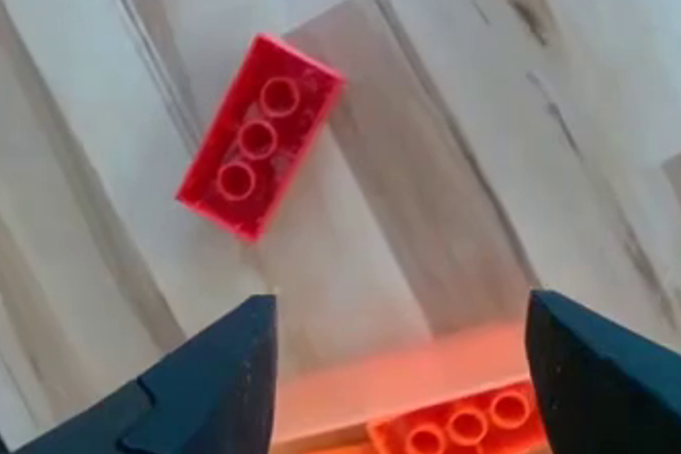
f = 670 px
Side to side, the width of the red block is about 3.2 centimetres.
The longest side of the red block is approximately 6.4 centimetres.
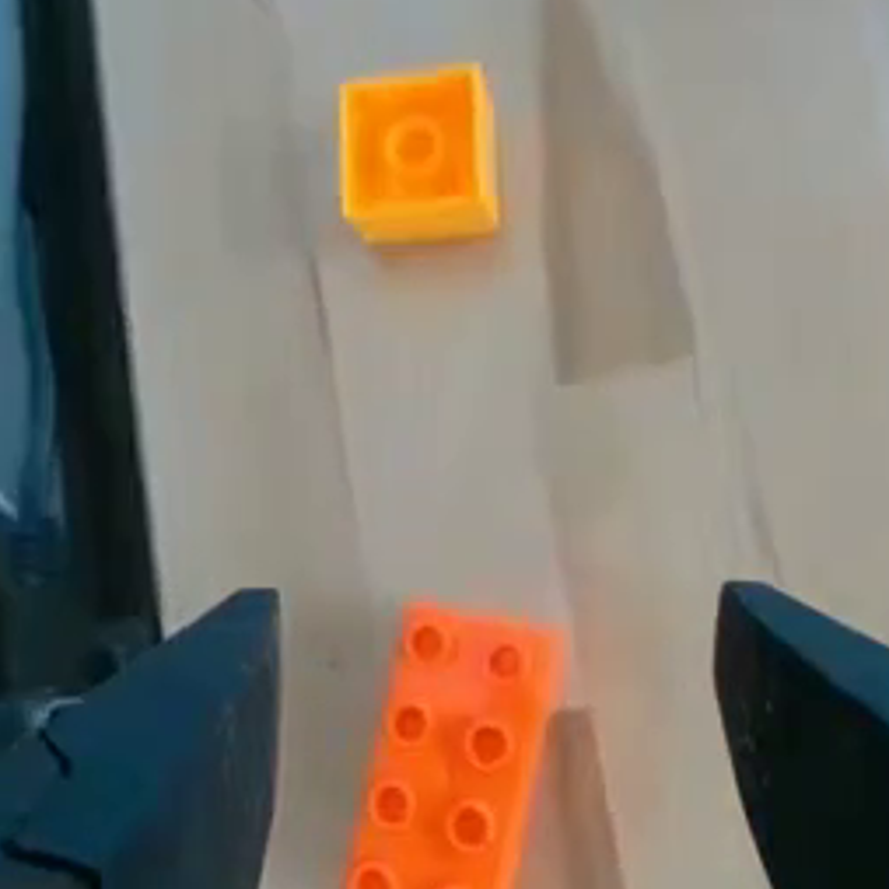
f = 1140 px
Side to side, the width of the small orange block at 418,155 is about 3.4 centimetres.
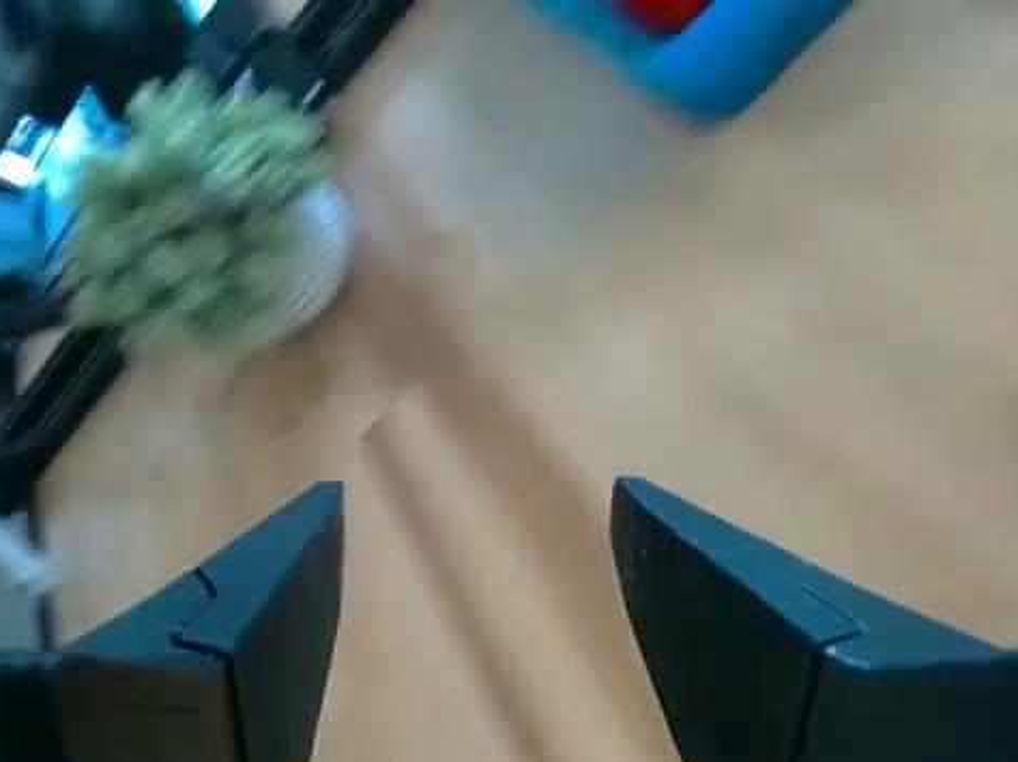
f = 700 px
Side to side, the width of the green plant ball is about 10.7 centimetres.
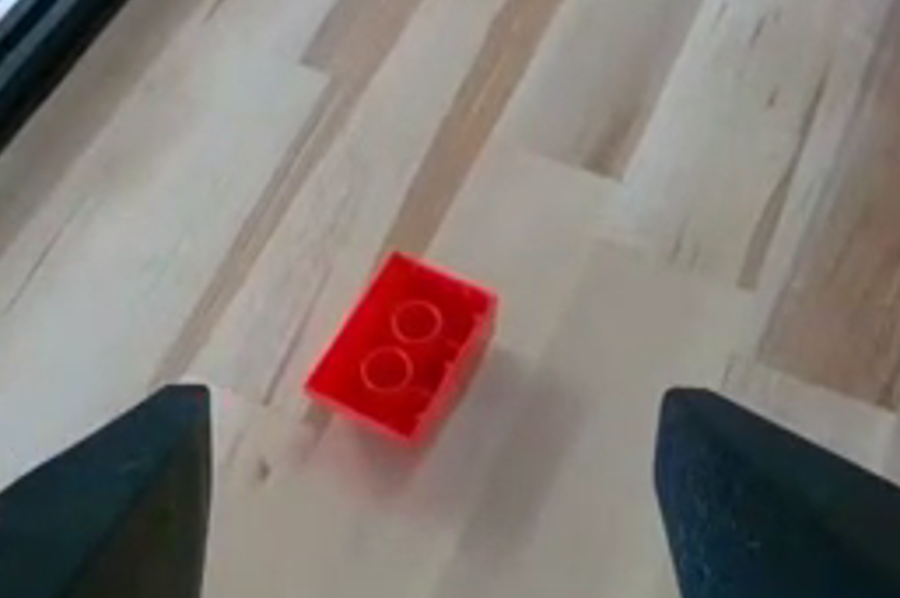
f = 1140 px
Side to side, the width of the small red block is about 3.5 centimetres.
